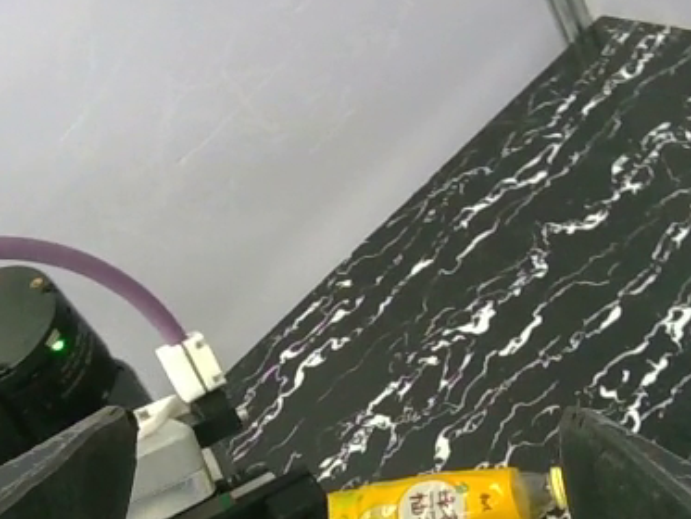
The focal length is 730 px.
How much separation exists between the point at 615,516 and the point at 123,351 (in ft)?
2.708

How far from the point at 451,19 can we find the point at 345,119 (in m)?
0.176

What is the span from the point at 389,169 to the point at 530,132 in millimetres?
179

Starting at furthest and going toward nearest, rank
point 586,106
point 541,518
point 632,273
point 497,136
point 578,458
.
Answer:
point 497,136 → point 586,106 → point 632,273 → point 541,518 → point 578,458

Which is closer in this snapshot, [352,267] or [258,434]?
[258,434]

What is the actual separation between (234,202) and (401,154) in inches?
8.77

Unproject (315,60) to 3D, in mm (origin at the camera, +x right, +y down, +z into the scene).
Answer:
(-33, -223, 845)

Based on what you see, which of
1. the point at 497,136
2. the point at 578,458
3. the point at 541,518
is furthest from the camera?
the point at 497,136

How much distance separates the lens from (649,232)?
673 mm

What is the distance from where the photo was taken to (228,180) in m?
0.852

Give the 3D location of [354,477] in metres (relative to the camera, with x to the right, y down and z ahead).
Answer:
(0.009, 0.207, 0.673)

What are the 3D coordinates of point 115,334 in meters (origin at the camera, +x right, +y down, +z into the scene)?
(-0.273, 0.090, 0.863)

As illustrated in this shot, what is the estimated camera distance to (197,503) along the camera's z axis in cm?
26.3

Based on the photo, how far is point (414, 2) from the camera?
2.859ft

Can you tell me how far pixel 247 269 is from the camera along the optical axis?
902mm

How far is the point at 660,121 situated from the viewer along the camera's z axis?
2.502 ft

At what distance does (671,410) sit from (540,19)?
23.06 inches

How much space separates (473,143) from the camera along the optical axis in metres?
0.917

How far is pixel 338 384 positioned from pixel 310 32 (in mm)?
390

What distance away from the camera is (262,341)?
0.889 m

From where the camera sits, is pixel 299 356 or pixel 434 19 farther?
pixel 434 19

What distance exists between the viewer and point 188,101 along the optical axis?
2.628 feet

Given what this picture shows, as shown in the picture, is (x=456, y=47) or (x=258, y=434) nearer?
(x=258, y=434)
